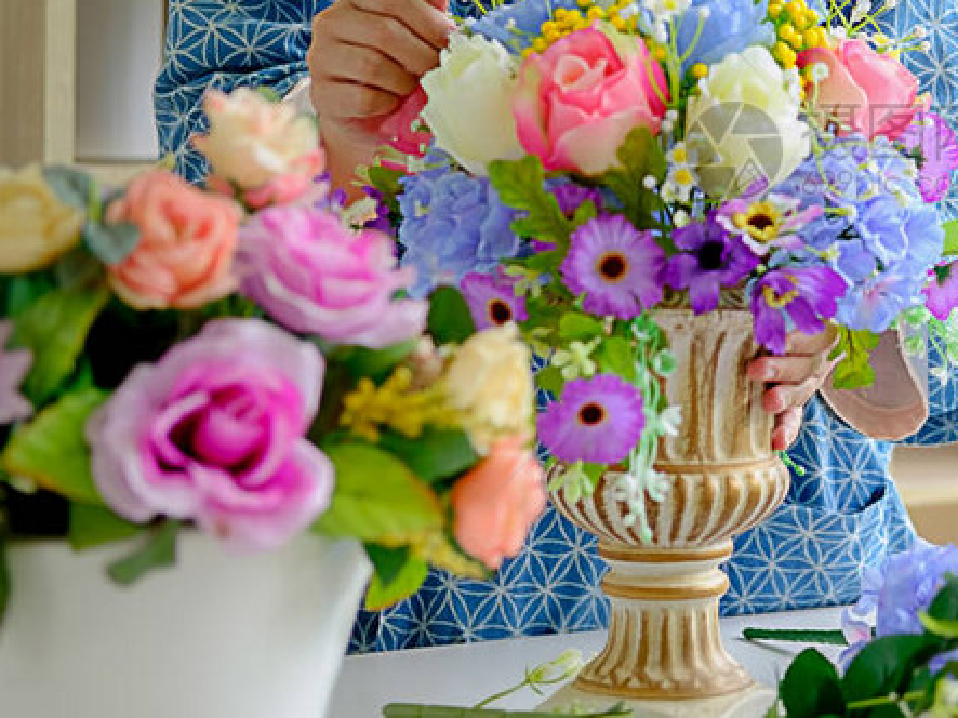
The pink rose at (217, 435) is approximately 0.09 metres in width.
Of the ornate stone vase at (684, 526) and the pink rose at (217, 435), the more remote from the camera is the ornate stone vase.
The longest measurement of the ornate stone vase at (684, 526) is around 0.21 metres.
